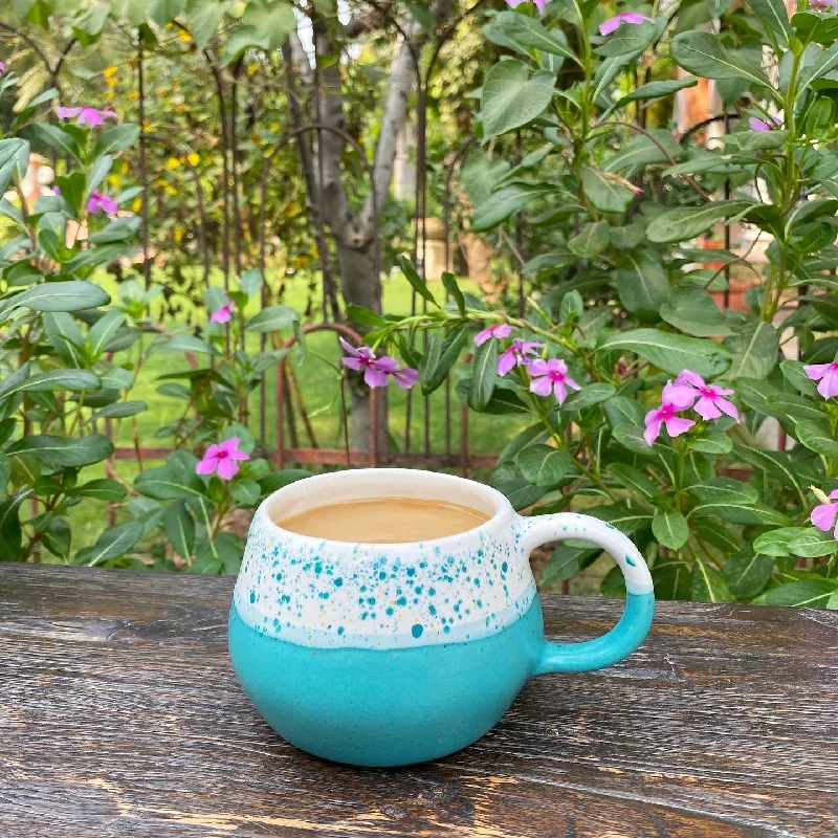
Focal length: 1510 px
At full length, the ceramic mug at 405,619 measures close to 125mm.
Taking depth into account, the mug handle at 634,588 and the ceramic mug at 405,619 are 81mm apart.
The estimated depth of the mug rim from the camera is 512mm.
The true width of the mug handle is 39mm.
The longest side of the mug rim is approximately 80mm.
